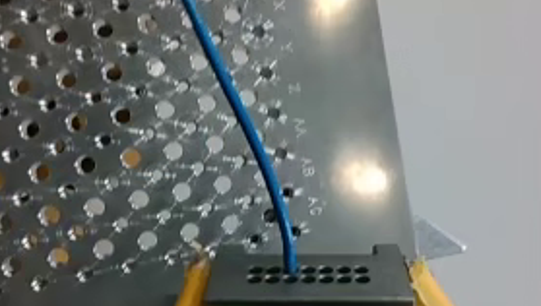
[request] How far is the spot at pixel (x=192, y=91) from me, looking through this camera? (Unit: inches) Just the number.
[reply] 11.1
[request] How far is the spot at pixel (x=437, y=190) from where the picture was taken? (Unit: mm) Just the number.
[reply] 320
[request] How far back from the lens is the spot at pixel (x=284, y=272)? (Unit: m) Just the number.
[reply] 0.124
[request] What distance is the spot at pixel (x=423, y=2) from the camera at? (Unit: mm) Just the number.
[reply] 317
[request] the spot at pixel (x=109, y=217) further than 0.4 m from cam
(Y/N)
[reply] N.
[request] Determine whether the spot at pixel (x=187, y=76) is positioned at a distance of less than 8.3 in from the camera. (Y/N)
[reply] N.
